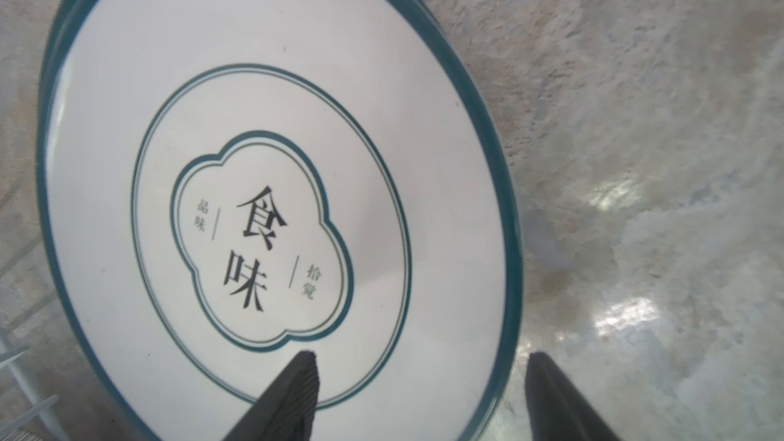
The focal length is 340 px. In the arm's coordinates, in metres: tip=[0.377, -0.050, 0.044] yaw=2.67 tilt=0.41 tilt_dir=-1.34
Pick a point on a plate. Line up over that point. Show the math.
Plate: at (278, 198)
Spot straight below the gripper: (430, 335)
Error right in the image ~ -0.056 m
Error up in the image ~ 0.038 m
Image right, in the arm's axes = (cos(yaw), sin(yaw)) = (cos(2.67), sin(2.67)) = (-0.891, 0.454)
Image up, in the arm's axes = (-sin(yaw), cos(yaw)) = (-0.454, -0.891)
Move = error right * image right + error up * image up = -0.056 * (-0.891, 0.454) + 0.038 * (-0.454, -0.891) = (0.033, -0.059) m
Target = tip + move = (0.377, -0.050) + (0.033, -0.059) = (0.410, -0.109) m
Length of the move = sqrt(0.033**2 + (-0.059)**2) = 0.068 m
Lined up already (within 0.02 m)? 0.068 >= 0.02, so no
